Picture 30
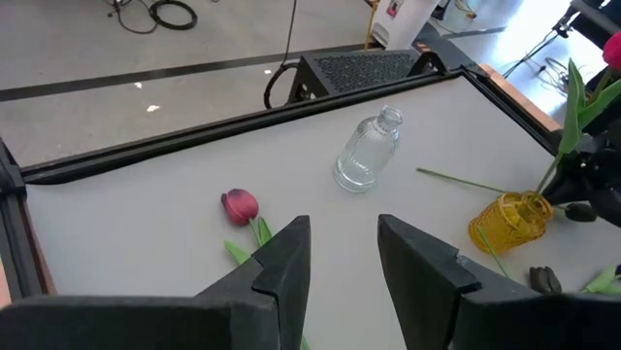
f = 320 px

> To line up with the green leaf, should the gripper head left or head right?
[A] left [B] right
B
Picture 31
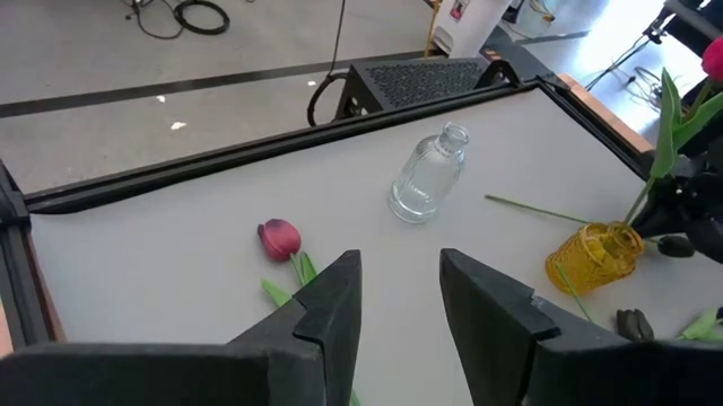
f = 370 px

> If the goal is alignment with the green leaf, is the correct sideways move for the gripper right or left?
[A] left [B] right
B
